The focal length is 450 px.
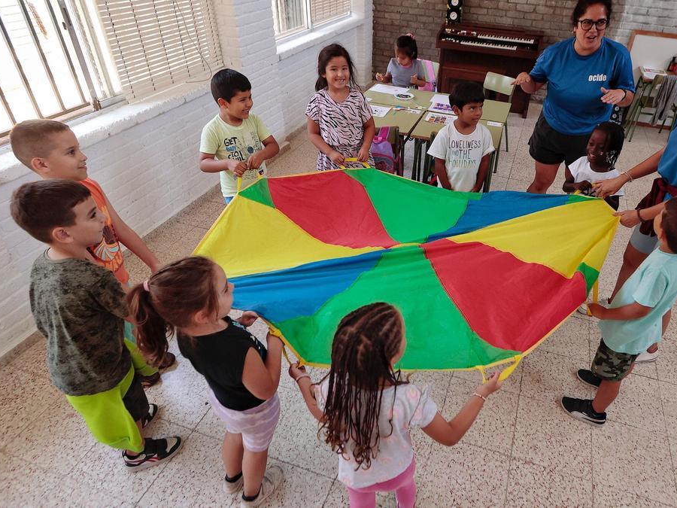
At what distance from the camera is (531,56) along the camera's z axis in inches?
209

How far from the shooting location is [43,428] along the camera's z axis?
221 cm

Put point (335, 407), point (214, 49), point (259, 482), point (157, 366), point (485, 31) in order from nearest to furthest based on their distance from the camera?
1. point (335, 407)
2. point (157, 366)
3. point (259, 482)
4. point (214, 49)
5. point (485, 31)

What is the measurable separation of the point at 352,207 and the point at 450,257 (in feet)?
2.18

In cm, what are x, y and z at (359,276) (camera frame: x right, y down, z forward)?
(10, 10, 205)

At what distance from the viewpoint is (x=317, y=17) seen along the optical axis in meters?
5.64

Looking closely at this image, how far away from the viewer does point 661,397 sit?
84.9 inches

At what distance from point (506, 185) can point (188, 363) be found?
10.1 feet

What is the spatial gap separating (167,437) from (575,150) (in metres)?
2.81

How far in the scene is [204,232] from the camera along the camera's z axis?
3.58 meters

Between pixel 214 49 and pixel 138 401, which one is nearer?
pixel 138 401

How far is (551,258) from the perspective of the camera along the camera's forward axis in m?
2.00

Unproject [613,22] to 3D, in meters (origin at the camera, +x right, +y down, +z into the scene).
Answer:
(3.33, -2.79, 5.19)

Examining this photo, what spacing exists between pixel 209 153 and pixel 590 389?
7.90 ft

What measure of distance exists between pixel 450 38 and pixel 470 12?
0.57 m

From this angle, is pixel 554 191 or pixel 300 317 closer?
pixel 300 317

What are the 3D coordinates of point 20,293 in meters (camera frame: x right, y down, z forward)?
(-1.74, 0.22, 2.59)

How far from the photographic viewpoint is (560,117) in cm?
270

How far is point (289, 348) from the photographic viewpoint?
1.79 m

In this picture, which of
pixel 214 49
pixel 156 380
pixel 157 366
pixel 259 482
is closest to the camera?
pixel 157 366

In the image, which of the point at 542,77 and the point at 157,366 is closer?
the point at 157,366

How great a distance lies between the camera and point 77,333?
160 cm

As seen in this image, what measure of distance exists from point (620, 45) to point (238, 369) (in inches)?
111
